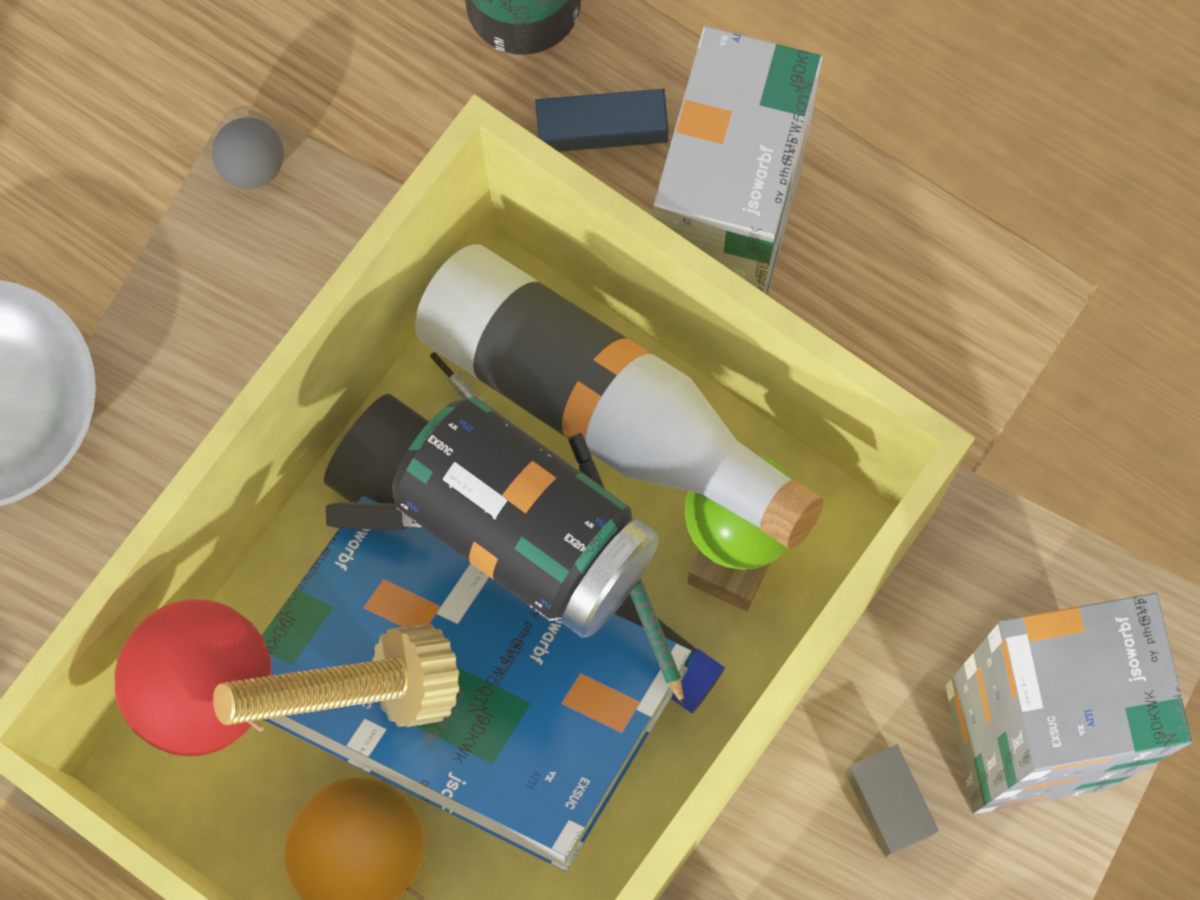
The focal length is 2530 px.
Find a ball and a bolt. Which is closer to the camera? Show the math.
Ball: pixel (247, 153), depth ≈ 139.3 cm
Bolt: pixel (391, 678), depth ≈ 121.7 cm
Depths: 121.7 < 139.3
Closer to the camera: bolt
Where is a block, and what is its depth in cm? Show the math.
Position in the image: (603, 120)
Endpoints: (537, 126), (666, 115)
Apparent span = √((666 - 537)² + (126 - 115)²) = 129 px
Physical span ≈ 7.3 cm
Distance from the camera = focal length × physical span / apparent span = 2530 × 7.3 / 129 = 143.2 cm
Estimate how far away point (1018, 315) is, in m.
1.41
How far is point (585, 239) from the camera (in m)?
1.31
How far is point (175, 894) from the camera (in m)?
1.17
